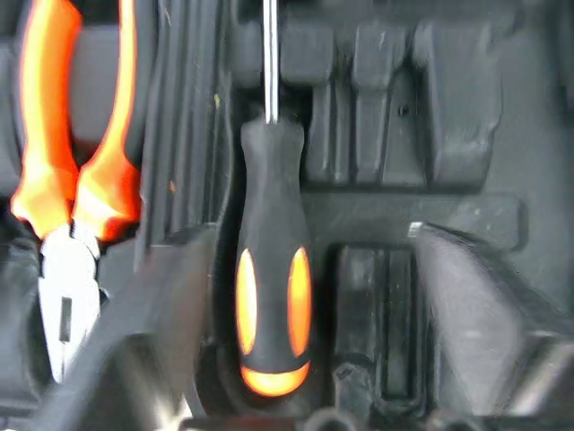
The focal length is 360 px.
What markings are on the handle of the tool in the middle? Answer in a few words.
Orange oval patches and an orange band
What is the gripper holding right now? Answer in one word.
Nothing
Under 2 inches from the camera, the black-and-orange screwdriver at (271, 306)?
no
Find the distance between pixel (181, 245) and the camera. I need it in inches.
4.5 inches
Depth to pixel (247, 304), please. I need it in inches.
3.8 inches
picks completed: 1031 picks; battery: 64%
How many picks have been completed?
1031 picks have been completed.
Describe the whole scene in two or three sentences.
A dark molded tool case is seen from above, with a black and orange screwdriver lying in one of its slots. To the left is a pair of pliers with orange handles. Two blurry gripper fingers reach in from the lower left and right.
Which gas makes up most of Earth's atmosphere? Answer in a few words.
Nitrogen gas
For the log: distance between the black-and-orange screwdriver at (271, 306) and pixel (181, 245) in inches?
1.5 inches
